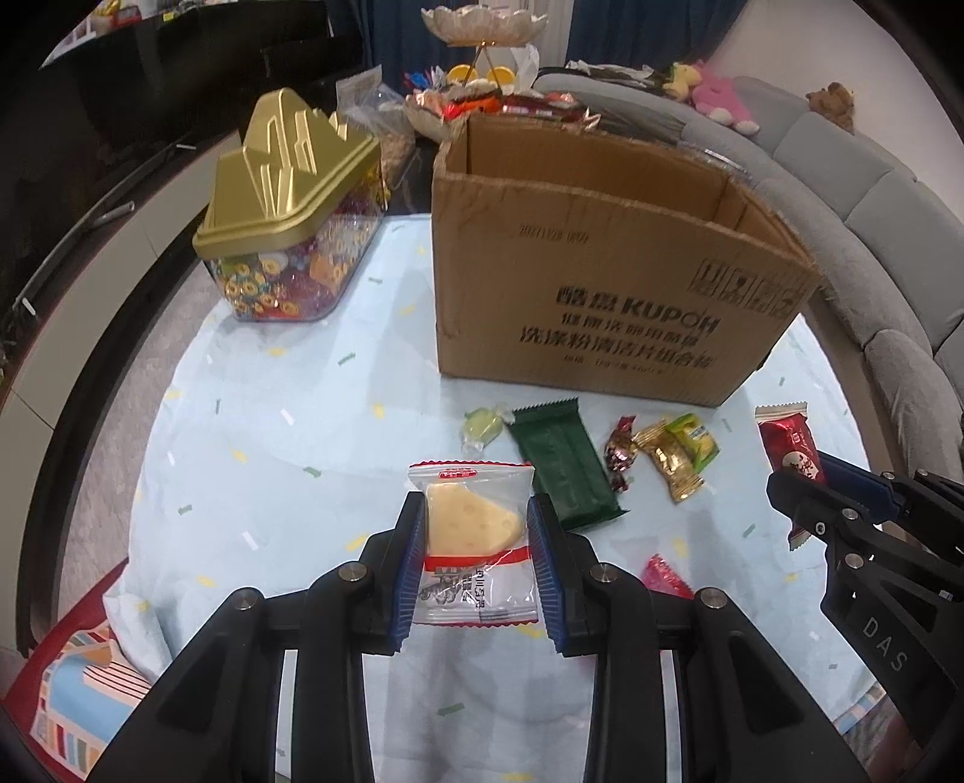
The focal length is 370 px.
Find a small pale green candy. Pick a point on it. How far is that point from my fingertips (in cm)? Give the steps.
Where the fingertips would meet: at (477, 505), depth ≈ 13.1 cm
Small pale green candy: at (482, 429), depth ≈ 23.4 cm
Ahead = object depth − fingertip depth = 23.4 − 13.1 = 10.3 cm
Right of the fingertips ≈ 0.3 cm
Down from the fingertips ≈ -2.2 cm
Distance = √(ahead² + right² + down²) = √(10.3² + 0.3² + (-2.2)²) = 10.5 cm
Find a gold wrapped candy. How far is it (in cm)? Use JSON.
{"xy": [669, 467], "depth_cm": 22.6}
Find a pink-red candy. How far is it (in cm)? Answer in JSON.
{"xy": [666, 576], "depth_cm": 18.1}
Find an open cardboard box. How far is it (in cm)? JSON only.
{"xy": [603, 265], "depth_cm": 16.6}
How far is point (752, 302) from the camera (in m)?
0.164
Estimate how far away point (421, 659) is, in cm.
16.7
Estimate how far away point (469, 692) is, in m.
0.158
